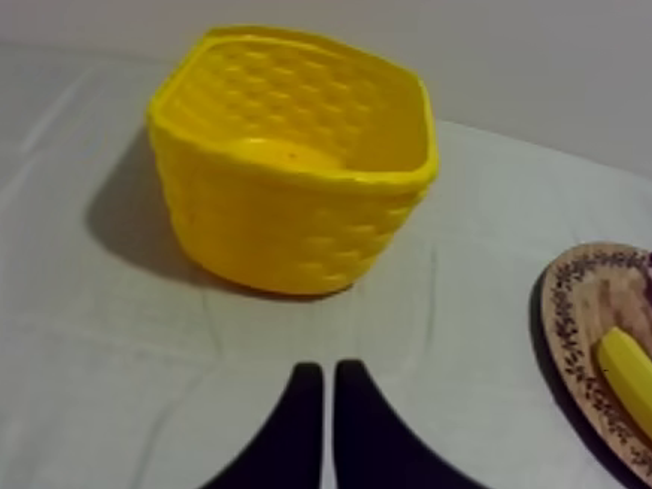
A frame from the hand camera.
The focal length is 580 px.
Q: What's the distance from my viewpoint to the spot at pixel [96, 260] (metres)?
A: 0.390 metres
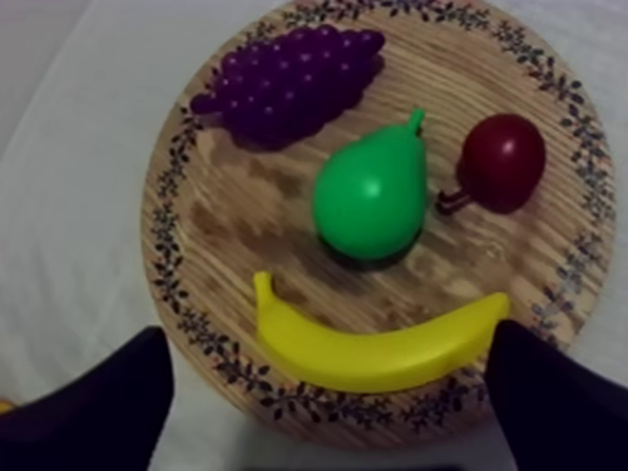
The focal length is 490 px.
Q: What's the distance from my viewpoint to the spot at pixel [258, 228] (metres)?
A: 0.334 metres
